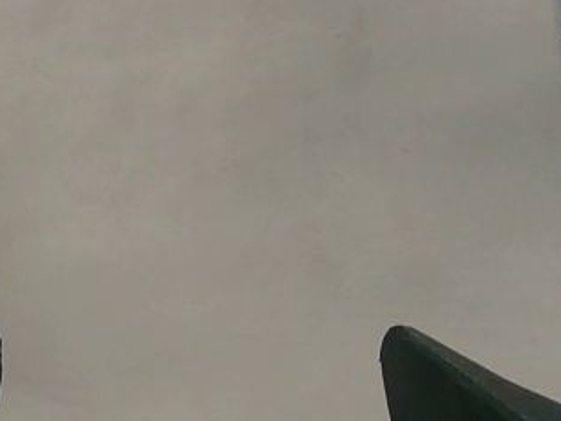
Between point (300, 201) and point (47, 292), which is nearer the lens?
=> point (300, 201)
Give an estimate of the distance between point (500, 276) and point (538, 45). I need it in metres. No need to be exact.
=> 0.08
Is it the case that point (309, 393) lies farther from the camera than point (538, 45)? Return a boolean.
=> true
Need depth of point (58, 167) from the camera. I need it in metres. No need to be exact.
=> 0.29
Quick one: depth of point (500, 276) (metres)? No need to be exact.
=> 0.26
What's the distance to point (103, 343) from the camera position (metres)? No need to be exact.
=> 0.33
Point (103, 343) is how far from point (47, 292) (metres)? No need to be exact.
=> 0.04
